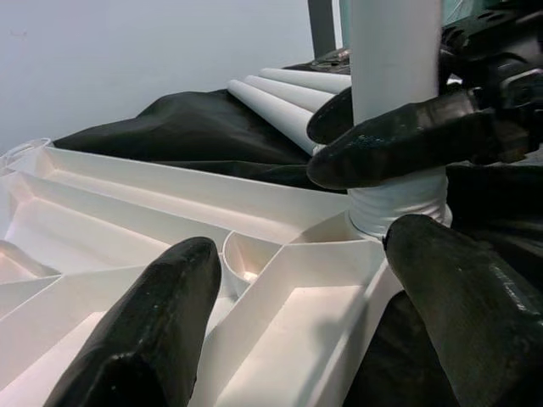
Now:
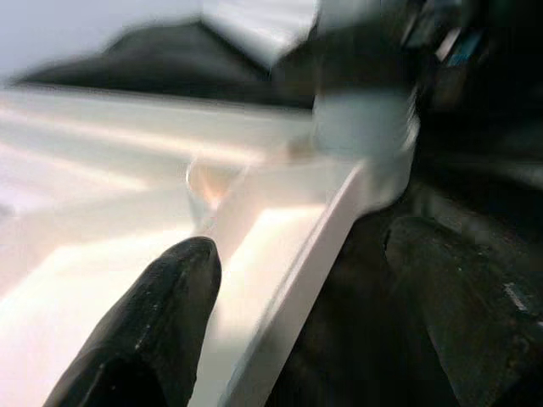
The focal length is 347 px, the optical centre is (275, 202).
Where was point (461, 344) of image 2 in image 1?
on the gripper
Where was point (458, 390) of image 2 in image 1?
on the gripper
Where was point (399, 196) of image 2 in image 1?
hidden
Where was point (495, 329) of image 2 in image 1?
on the gripper
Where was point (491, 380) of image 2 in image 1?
on the gripper
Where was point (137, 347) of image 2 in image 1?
on the gripper
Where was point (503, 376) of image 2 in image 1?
on the gripper
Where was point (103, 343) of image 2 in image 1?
on the gripper
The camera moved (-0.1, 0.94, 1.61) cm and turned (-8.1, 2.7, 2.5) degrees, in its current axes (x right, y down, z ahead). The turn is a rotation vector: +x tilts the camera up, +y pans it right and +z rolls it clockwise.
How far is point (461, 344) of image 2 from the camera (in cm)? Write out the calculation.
Match in image 1: it moves with the camera, so can't triangulate
Depth ≈ 7.2 cm
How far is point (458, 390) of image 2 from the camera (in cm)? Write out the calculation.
Match in image 1: it moves with the camera, so can't triangulate
Depth ≈ 7.3 cm
